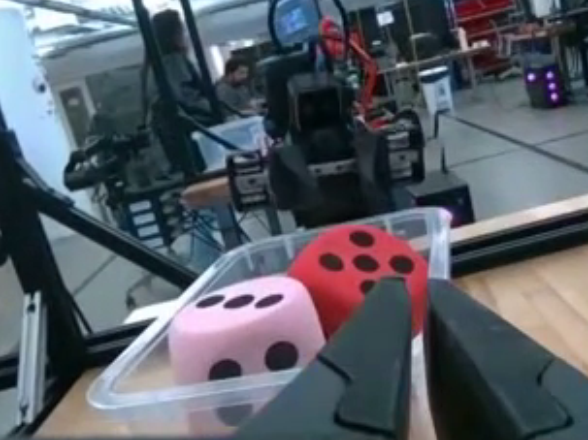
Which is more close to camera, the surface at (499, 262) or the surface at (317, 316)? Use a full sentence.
For the surface at (499, 262) versus the surface at (317, 316), closer to the camera is the surface at (317, 316).
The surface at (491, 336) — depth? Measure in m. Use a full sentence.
The estimated depth of the surface at (491, 336) from the camera is 0.079 metres.
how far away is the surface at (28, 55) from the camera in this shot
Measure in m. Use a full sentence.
The surface at (28, 55) appears at a camera distance of 5.206 metres.
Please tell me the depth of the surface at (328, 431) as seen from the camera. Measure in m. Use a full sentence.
In camera coordinates, the surface at (328, 431) has a depth of 0.060 metres.
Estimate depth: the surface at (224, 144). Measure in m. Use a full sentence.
The surface at (224, 144) is at a depth of 2.273 metres.
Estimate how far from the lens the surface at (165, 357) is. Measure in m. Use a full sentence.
The depth of the surface at (165, 357) is 0.378 metres.
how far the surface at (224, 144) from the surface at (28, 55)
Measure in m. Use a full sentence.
As the crow flies, the surface at (224, 144) to the surface at (28, 55) is 3.619 metres.
